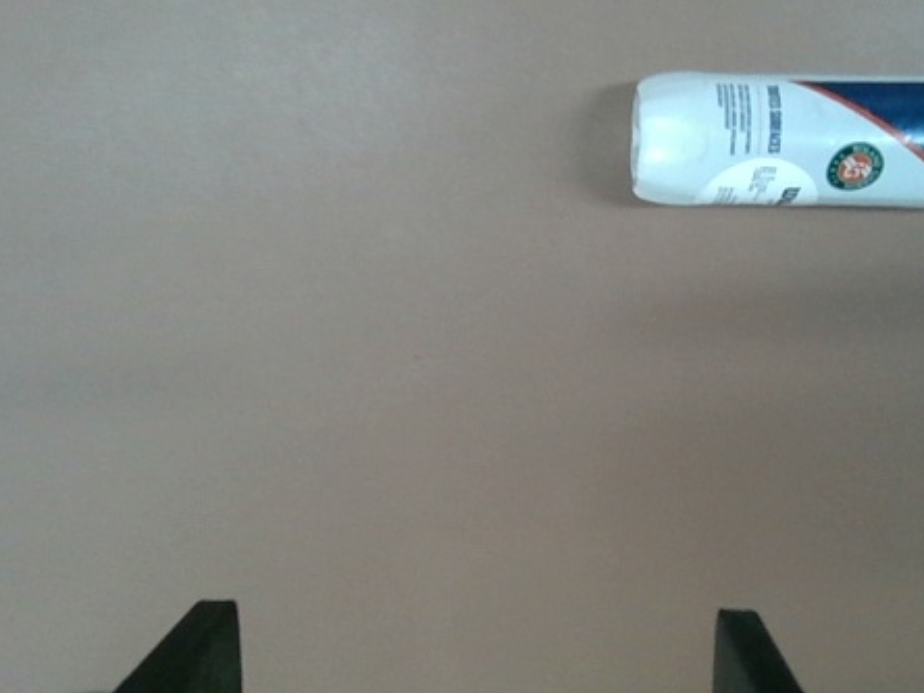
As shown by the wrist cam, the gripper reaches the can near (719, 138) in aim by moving up.
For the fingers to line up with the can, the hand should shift 11.3 centimetres to the right.
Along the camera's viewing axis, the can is 43.9 centimetres out.
